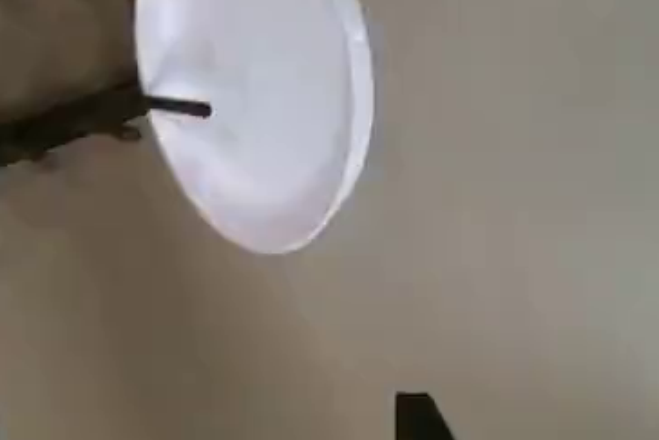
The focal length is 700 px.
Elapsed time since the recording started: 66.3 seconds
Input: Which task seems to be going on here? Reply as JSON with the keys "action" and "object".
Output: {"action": "handling", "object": "round white plate or dish"}
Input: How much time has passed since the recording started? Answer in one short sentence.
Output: 66.3 seconds have passed since the recording started.
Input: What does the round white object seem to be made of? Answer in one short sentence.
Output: It seems to be made of a smooth, hard material such as plastic or ceramic.
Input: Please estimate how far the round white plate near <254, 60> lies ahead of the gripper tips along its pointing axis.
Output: 19.7 centimeters.
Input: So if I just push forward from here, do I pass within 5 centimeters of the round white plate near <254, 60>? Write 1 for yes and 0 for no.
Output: 0
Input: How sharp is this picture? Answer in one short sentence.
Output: The picture is soft and somewhat blurry, with little fine detail.
